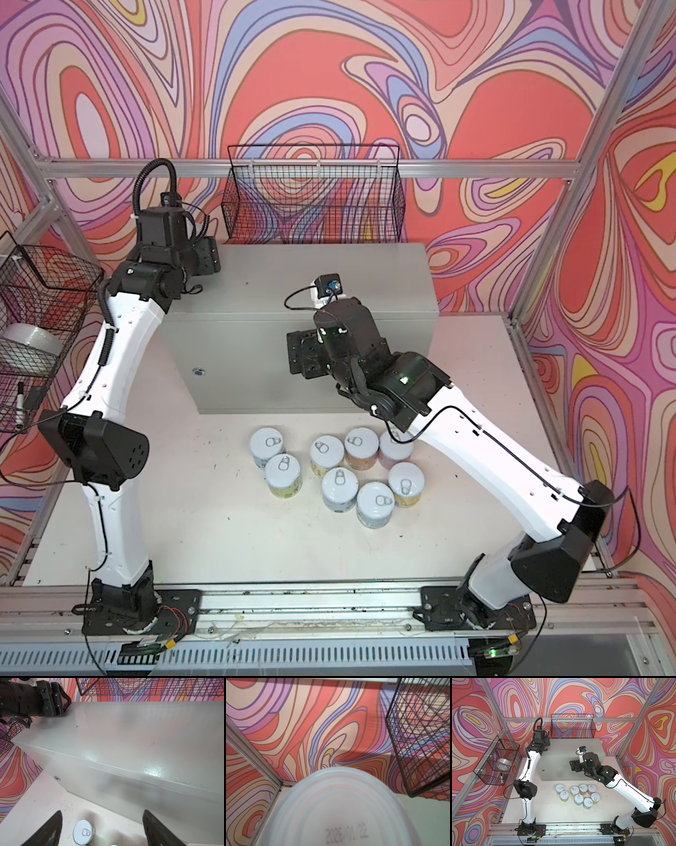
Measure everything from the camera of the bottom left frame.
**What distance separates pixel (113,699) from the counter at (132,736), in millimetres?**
Best guess: 359 mm.

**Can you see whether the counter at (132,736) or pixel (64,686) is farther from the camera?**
It would be pixel (64,686).

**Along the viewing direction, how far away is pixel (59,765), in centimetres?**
I'd estimate 23.3 cm.

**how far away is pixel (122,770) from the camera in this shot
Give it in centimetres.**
Looks like 14.7 cm.

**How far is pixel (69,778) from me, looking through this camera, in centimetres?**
Around 29.0 cm.

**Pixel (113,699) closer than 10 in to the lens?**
No.

